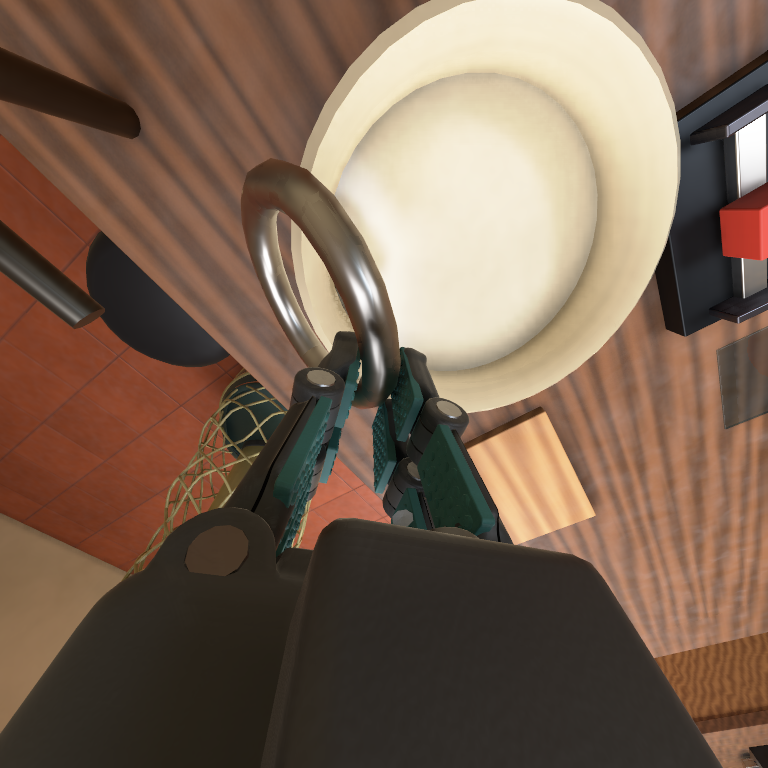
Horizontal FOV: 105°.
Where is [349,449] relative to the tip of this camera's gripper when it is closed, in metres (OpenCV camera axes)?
(-0.046, 0.093, 0.321)

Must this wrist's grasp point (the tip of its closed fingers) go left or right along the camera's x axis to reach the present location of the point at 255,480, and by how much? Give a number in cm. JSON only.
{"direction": "left", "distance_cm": 1.9}

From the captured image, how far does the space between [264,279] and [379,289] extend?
0.327 ft

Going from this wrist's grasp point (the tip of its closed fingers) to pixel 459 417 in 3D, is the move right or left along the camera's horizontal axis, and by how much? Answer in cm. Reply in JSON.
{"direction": "right", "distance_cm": 3.2}

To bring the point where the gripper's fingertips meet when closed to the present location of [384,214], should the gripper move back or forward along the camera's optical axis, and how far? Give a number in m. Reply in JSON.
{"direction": "forward", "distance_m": 0.139}

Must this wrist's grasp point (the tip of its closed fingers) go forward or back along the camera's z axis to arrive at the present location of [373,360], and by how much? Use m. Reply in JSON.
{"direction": "back", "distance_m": 0.027}

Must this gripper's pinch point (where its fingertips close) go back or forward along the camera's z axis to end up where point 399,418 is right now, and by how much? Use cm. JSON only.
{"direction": "back", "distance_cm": 2.2}

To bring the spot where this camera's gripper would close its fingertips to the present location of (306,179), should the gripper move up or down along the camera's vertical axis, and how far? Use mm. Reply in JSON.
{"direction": "up", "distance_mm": 74}

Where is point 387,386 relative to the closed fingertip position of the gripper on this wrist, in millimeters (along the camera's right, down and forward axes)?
(9, -8, -15)

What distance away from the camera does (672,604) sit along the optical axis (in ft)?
2.418

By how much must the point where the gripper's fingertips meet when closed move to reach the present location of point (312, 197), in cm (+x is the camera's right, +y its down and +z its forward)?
(-1.5, -6.7, -4.5)

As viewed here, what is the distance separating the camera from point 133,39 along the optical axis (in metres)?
0.234

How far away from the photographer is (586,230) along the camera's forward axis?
283 mm

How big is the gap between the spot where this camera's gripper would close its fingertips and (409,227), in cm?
21.7

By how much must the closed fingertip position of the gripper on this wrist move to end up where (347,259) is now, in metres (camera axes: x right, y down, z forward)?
(-0.004, -0.048, -0.044)

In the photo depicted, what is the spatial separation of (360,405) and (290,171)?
9.5cm

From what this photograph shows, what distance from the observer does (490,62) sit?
8.32 inches

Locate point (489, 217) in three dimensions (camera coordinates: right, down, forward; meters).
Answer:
(0.100, -0.157, 0.277)

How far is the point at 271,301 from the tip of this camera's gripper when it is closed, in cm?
9.2
